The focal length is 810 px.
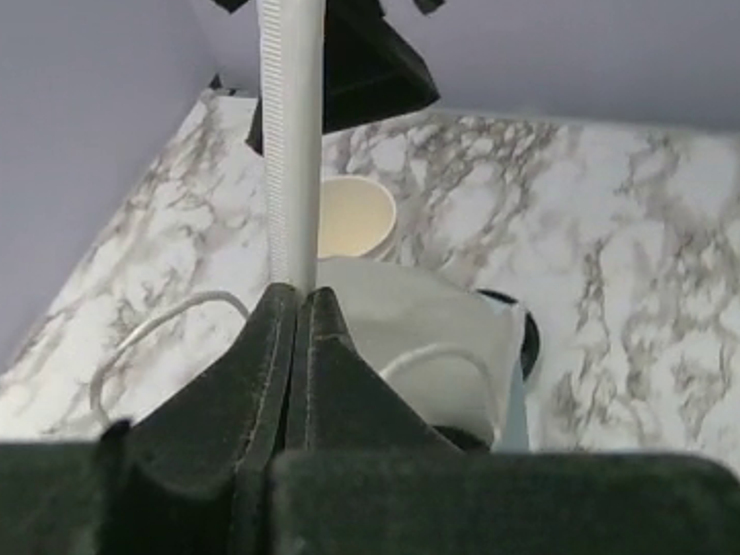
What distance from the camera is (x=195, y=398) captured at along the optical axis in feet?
0.308

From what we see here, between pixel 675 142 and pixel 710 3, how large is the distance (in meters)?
0.135

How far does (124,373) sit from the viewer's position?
72.5cm

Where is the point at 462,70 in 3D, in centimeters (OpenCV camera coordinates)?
(10.2, -23.0, 88.2)

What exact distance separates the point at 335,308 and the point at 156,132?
842mm

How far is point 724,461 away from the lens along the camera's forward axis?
588 millimetres

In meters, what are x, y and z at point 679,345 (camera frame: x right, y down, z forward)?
(0.244, 0.053, 0.651)

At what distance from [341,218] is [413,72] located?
36.8 centimetres

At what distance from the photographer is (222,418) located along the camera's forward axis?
8.7cm

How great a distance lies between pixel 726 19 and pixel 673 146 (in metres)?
0.127

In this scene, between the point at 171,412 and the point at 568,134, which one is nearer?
the point at 171,412

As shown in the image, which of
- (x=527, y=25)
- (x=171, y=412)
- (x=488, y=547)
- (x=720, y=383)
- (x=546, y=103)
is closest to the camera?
(x=488, y=547)

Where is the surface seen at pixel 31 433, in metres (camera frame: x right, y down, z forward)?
(-0.296, 0.136, 0.701)

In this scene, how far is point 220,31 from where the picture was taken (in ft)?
3.166

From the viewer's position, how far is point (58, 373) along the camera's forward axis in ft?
2.422

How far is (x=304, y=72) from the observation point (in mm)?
128

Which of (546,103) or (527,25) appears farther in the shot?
(546,103)

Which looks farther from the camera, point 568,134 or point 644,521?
point 568,134

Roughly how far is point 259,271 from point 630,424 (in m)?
0.360

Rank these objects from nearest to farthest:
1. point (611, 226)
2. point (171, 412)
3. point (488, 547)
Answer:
point (488, 547) → point (171, 412) → point (611, 226)

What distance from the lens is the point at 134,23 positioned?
0.843 metres

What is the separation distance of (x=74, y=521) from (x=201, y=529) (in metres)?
0.013

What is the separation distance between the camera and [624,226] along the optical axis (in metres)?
0.736
